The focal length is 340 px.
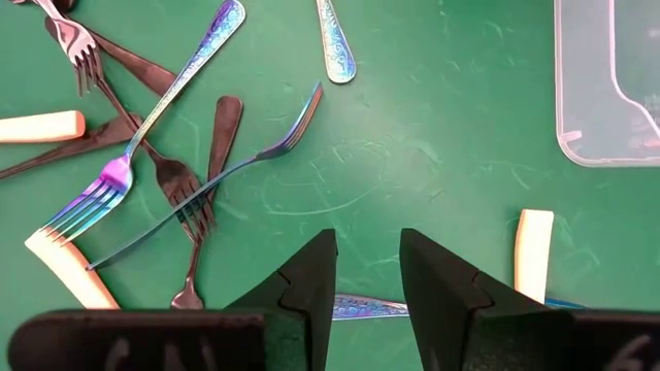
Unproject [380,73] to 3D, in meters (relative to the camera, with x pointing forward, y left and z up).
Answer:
(0.234, -0.032, 0.080)

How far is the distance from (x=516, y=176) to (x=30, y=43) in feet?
1.22

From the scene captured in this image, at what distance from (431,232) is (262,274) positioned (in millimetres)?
121

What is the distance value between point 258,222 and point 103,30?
0.19 m

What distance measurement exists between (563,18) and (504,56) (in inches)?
1.87

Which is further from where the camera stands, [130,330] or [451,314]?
[451,314]

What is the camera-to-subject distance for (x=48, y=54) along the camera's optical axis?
0.25 metres

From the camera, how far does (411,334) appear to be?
0.23m

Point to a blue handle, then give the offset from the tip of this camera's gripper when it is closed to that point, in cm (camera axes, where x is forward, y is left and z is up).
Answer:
(366, 305), offset (11.8, -1.1, -6.2)

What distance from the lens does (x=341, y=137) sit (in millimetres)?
234

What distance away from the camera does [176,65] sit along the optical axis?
0.24 m

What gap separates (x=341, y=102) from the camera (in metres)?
0.23

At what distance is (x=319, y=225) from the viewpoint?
0.23 metres

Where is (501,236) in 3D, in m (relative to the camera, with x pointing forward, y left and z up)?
(0.225, -0.113, -0.033)

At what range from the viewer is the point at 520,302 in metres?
0.06

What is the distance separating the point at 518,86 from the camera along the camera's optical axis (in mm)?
228

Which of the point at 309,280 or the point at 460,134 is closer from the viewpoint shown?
the point at 309,280
